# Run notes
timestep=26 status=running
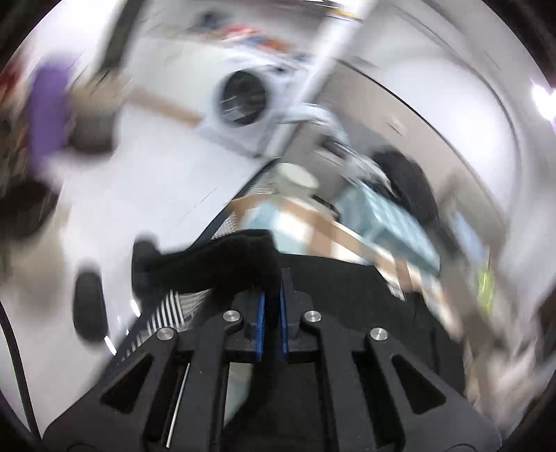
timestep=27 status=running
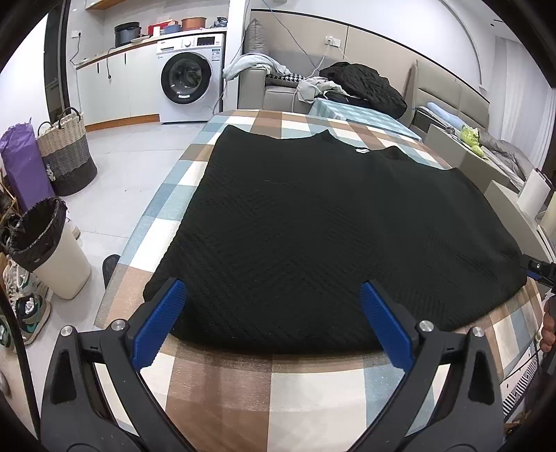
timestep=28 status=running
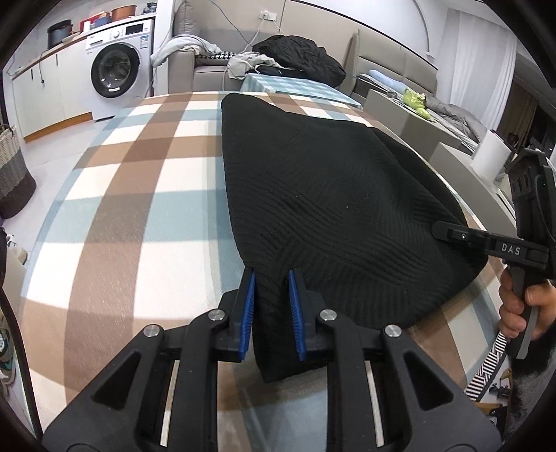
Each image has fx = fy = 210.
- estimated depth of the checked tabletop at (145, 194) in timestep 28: 205mm
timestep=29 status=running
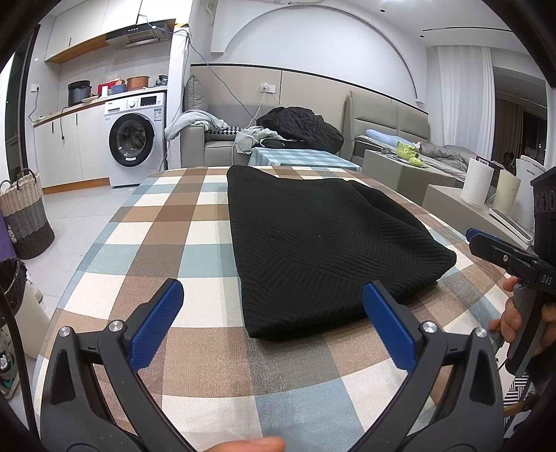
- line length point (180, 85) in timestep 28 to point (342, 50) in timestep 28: 2246mm
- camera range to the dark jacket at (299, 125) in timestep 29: 1903mm
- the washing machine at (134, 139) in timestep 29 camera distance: 1782mm
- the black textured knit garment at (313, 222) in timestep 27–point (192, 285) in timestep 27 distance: 128mm
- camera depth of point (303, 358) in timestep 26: 62mm
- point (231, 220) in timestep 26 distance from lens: 418mm
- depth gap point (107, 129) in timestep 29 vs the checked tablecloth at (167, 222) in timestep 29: 1278mm
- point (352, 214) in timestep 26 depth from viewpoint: 1349mm
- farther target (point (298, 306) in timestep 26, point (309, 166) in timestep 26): Point (309, 166) in timestep 26
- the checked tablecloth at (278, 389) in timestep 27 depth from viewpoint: 114mm
